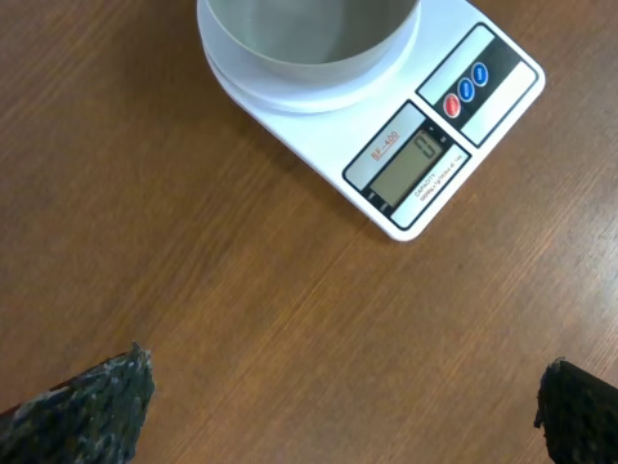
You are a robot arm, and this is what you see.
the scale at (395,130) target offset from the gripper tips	right: 3 cm, up: 1 cm, forward: 20 cm
